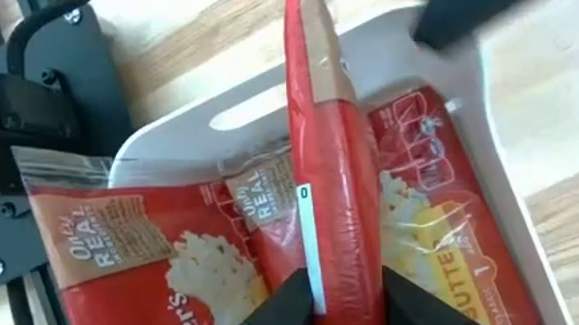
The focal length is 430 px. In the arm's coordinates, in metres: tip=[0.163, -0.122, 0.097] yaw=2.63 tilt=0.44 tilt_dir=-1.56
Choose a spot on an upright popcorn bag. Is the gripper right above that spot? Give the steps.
Upright popcorn bag: pixel (329, 220)
Spot straight below the gripper: (340, 284)
Error right in the picture ≈ 0.001 m
Error up in the picture ≈ 0.017 m
Picture right, in the arm's axes = (cos(yaw), sin(yaw)) = (cos(2.63), sin(2.63)) = (-0.872, 0.490)
Picture up, in the arm's axes = (-sin(yaw), cos(yaw)) = (-0.490, -0.872)
Move = error right × picture right + error up × picture up = 0.001 × (-0.872, 0.490) + 0.017 × (-0.490, -0.872) = (-0.009, -0.014) m
New position = tip + move = (0.163, -0.122) + (-0.009, -0.014) = (0.154, -0.136) m
Length of the move = √((-0.009)² + (-0.014)²) = 0.017 m
Lined up (within 0.02 m)? 0.017 < 0.02, so yes
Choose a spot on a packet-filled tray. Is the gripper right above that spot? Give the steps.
Packet-filled tray: pixel (441, 172)
Spot straight below the gripper: (340, 284)
Error right in the picture ≈ 0.033 m
Error up in the picture ≈ 0.038 m
Picture right, in the arm's axes = (cos(yaw), sin(yaw)) = (cos(2.63), sin(2.63)) = (-0.872, 0.490)
Picture up, in the arm's axes = (-sin(yaw), cos(yaw)) = (-0.490, -0.872)
Move = error right × picture right + error up × picture up = 0.033 × (-0.872, 0.490) + 0.038 × (-0.490, -0.872) = (-0.047, -0.017) m
New position = tip + move = (0.163, -0.122) + (-0.047, -0.017) = (0.116, -0.139) m
Length of the move = √((-0.047)² + (-0.017)²) = 0.050 m
Lined up (within 0.02 m)? 0.050 ≥ 0.02, so no
